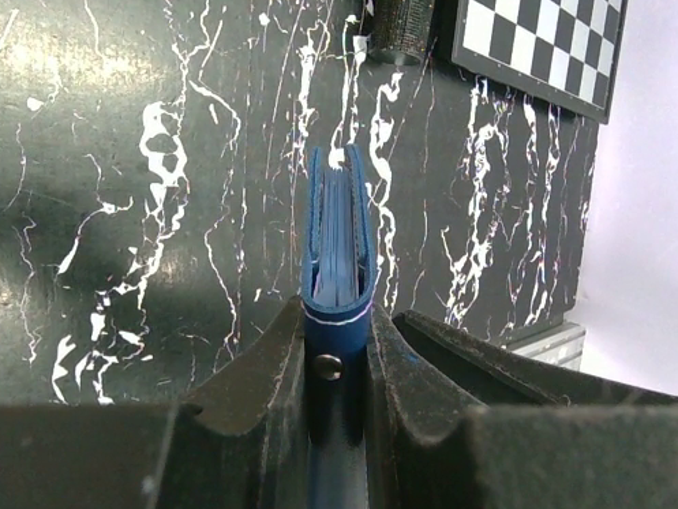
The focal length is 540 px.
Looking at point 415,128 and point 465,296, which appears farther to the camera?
point 465,296

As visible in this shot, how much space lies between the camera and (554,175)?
596mm

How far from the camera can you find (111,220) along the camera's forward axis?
0.271 meters

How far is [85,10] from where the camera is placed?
0.245 metres

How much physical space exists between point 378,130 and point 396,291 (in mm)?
131

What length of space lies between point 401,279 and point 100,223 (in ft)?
0.810

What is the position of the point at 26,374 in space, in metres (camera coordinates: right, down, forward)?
(-0.150, 0.058, 0.256)

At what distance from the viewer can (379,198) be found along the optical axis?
1.330 ft

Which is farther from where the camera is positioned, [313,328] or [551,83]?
[551,83]

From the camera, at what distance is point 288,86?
13.02 inches

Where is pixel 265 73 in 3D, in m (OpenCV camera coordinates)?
(-0.044, -0.108, 0.317)

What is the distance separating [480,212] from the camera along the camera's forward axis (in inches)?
19.90

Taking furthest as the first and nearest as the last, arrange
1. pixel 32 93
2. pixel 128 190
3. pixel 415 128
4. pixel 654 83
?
pixel 654 83 → pixel 415 128 → pixel 128 190 → pixel 32 93

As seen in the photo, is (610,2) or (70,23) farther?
(610,2)

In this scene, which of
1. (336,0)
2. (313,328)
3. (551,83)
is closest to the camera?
(313,328)

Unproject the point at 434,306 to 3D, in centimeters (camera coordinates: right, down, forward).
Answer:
(8.6, 4.6, 48.0)

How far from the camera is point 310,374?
0.110 metres

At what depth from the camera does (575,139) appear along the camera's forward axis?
617mm

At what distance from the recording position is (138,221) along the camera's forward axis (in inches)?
11.06

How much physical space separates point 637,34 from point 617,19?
6.1 centimetres

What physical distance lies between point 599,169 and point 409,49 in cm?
43.4

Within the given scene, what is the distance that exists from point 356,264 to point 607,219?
65.4 cm

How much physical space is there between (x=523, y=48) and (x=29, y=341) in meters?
0.439
